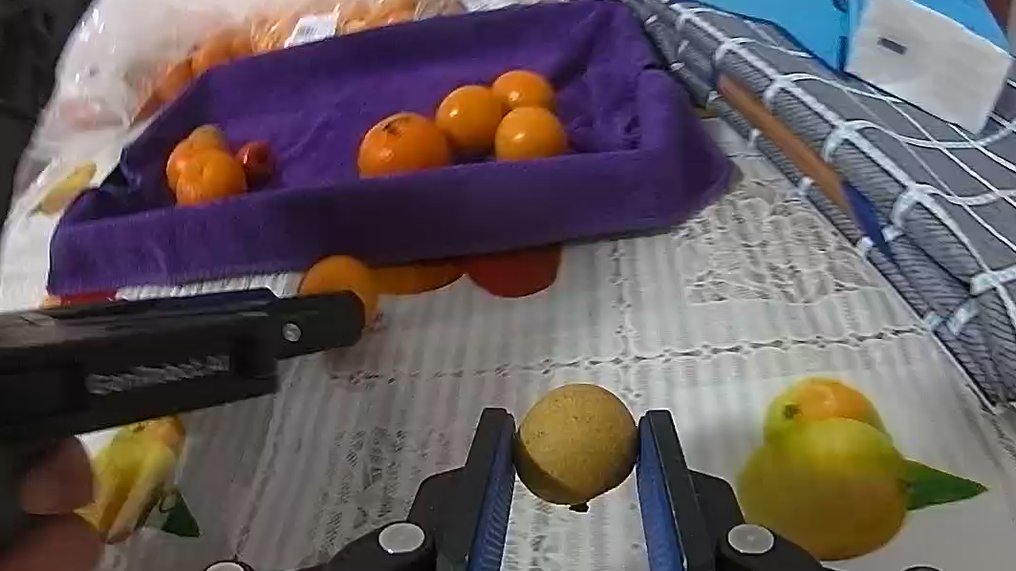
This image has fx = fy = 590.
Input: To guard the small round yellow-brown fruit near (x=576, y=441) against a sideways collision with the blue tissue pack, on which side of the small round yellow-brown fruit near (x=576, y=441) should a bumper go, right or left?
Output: right
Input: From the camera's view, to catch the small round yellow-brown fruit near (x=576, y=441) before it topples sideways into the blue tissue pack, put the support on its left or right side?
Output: right
